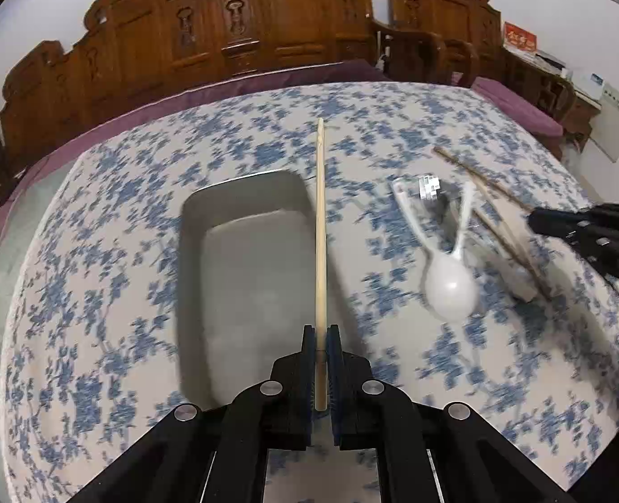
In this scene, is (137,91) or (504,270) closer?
(504,270)

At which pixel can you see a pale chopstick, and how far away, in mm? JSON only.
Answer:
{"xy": [320, 247], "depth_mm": 151}

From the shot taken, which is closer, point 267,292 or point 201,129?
point 267,292

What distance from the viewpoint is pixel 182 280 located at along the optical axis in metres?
0.207

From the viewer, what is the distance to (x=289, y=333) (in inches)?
8.76

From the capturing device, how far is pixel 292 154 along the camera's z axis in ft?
1.238

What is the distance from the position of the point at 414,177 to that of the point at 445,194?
65 millimetres

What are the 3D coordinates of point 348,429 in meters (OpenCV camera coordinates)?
(0.009, 0.045, 0.059)

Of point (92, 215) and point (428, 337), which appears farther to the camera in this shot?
point (92, 215)

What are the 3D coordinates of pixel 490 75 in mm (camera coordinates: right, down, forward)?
(999, -1015, 1068)

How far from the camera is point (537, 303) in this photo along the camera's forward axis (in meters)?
0.218

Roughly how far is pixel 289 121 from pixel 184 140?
0.634 ft

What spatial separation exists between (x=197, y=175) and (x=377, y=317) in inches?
12.04

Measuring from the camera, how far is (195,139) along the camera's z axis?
433 mm

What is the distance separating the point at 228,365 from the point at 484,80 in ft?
5.209

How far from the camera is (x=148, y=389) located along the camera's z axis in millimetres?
192

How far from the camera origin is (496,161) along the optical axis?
0.370 metres

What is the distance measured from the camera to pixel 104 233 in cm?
31.2
